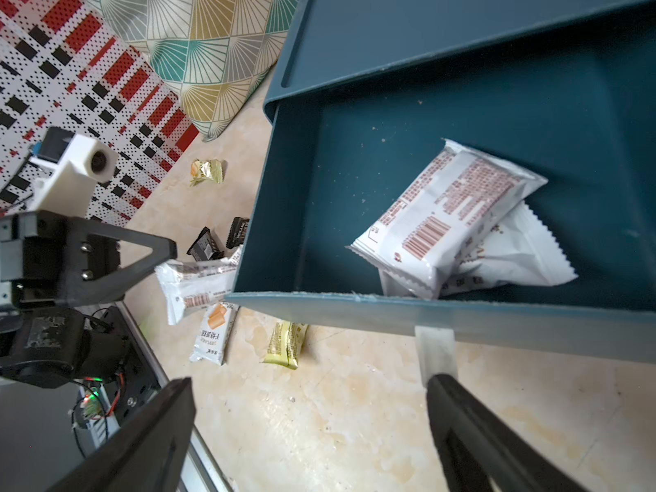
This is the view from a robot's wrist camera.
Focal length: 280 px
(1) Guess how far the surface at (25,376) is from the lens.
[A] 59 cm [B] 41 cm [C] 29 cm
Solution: C
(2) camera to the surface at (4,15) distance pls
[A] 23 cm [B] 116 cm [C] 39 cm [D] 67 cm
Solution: C
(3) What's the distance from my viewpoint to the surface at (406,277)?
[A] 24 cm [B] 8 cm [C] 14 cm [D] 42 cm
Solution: C
